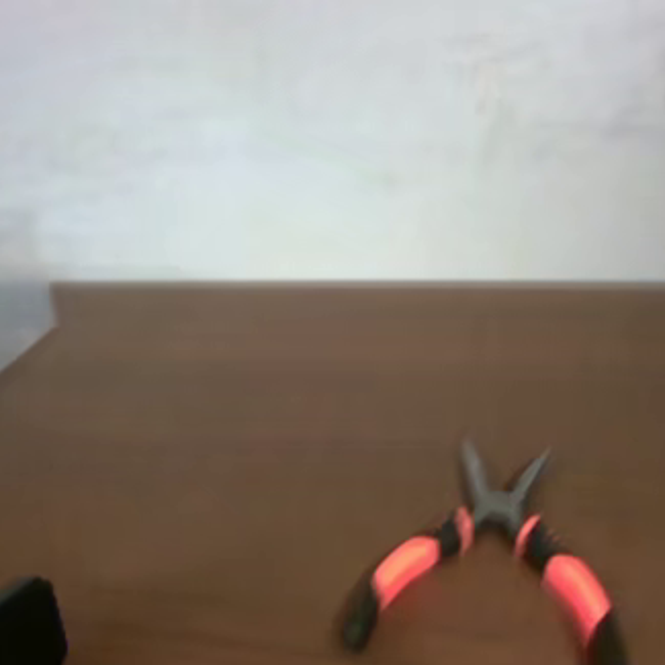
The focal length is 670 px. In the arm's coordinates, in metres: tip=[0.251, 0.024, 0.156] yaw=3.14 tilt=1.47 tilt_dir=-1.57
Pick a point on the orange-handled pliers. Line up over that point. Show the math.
Orange-handled pliers: at (496, 508)
Where the gripper would land: below the picture
Offset right in the picture ~ 0.058 m
Offset up in the picture ~ 0.197 m
Picture right, in the arm's axes = (cos(yaw), sin(yaw)) = (cos(3.14), sin(3.14)) = (-1.000, 0.002)
Picture up, in the arm's axes = (-sin(yaw), cos(yaw)) = (-0.002, -1.000)
Move = offset right * picture right + offset up * picture up = 0.058 * (-1.000, 0.002) + 0.197 * (-0.002, -1.000) = (-0.058, -0.197) m
Target = tip + move = (0.251, 0.024) + (-0.058, -0.197) = (0.193, -0.173) m
Length of the move = sqrt((-0.058)**2 + (-0.197)**2) = 0.205 m
Lined up before the move (within 0.02 m)? 0.205 >= 0.02, so no
